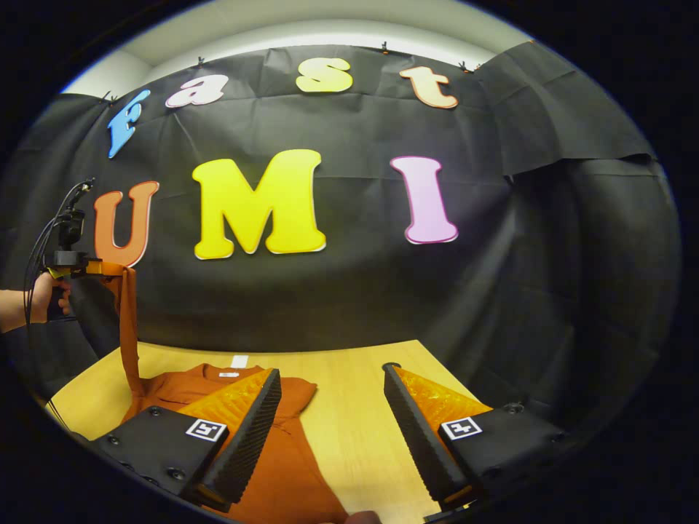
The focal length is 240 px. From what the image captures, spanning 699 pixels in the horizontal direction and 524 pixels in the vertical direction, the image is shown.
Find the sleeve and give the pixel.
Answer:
(128,327)

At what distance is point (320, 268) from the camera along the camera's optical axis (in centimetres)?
59.4

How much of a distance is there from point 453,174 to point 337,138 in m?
0.378

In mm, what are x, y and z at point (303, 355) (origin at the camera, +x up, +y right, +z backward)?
(-322, -137, -644)

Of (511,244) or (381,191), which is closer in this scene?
(381,191)

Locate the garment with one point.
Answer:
(274, 451)

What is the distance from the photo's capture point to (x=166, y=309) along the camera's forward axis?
0.534 m

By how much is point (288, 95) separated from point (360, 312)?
2.735 feet

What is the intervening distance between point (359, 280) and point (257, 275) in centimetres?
27.1

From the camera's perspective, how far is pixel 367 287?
0.634m

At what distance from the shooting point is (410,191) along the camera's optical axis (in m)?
0.618

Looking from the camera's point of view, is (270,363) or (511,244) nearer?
(270,363)

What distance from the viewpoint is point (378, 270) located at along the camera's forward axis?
627mm

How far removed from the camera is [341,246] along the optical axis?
1.956ft

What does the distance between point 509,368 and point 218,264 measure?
1.041m

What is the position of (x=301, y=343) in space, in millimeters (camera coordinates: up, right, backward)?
(-284, -143, -660)

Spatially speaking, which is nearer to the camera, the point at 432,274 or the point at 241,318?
the point at 241,318

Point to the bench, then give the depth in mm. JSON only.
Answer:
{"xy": [346, 422], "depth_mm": 360}

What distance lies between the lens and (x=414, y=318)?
0.702 m

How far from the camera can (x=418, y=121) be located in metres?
0.625
